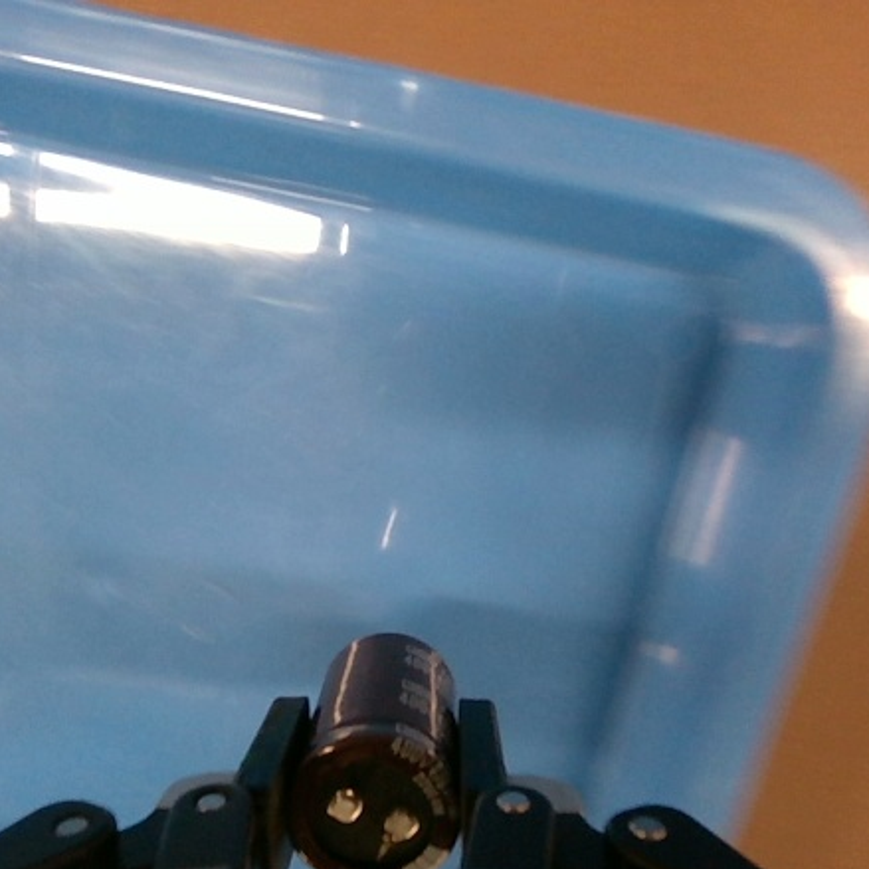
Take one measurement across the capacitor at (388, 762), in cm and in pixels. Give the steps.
Physical size ≈ 2.6 cm
Endpoints: (301, 762), (458, 762)
Apparent size = 458 − 301 = 157 px
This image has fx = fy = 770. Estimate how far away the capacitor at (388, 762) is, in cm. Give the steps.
Distance = focal length × physical size / apparent size = 770 × 2.6 / 157 = 12.8 cm
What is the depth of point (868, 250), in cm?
15.0
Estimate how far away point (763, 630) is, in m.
0.176
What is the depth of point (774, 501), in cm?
17.4
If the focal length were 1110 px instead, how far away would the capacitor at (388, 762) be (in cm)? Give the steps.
Distance = focal length × physical size / apparent size = 1110 × 2.6 / 157 = 18.4 cm
